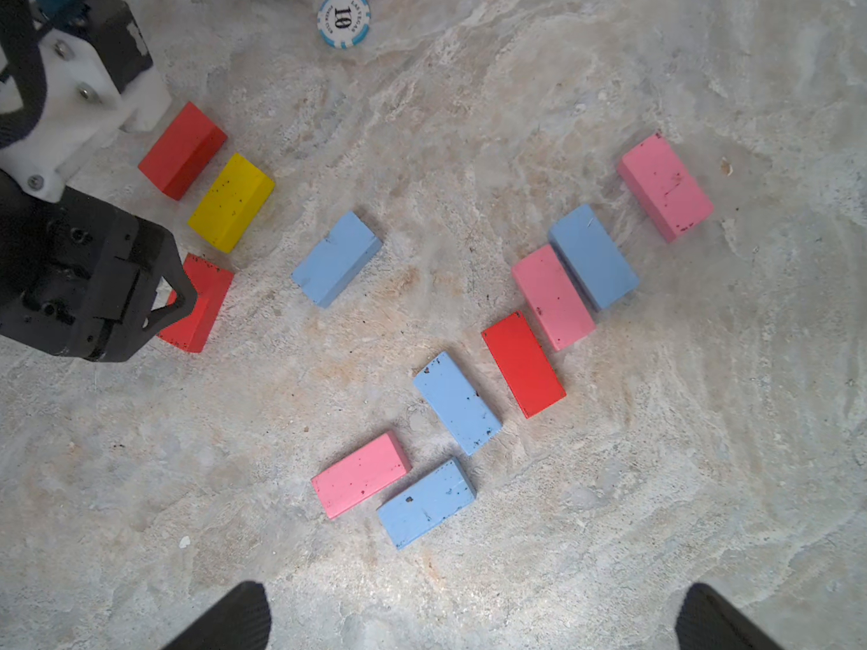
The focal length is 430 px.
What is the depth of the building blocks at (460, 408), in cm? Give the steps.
True size: about 6.0 cm
Edge pixels: (427, 365), (486, 442)
Apparent size = sqrt((486 - 427)^2 + (442 - 365)^2) = 97 px
Depth = focal length * true size / apparent size = 430 * 6.0 / 97 = 26.6 cm
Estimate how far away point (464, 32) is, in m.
0.307
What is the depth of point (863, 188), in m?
0.270
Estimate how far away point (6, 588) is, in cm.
32.4
